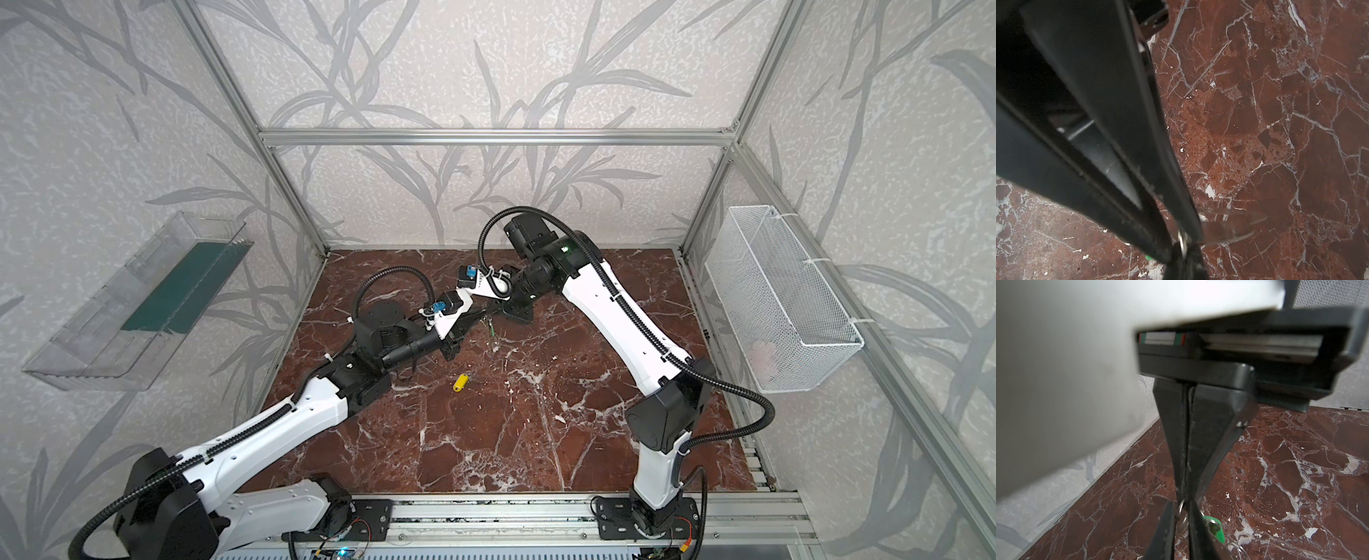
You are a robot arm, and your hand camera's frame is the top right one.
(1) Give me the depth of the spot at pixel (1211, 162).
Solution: About 38.3 cm.
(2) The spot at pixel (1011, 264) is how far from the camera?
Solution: 33.0 cm, roughly.
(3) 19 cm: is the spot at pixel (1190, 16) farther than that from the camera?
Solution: Yep.
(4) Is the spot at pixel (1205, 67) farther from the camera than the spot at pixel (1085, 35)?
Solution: Yep.
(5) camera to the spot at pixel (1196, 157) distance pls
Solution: The camera is 38.1 cm from the spot at pixel (1196, 157).
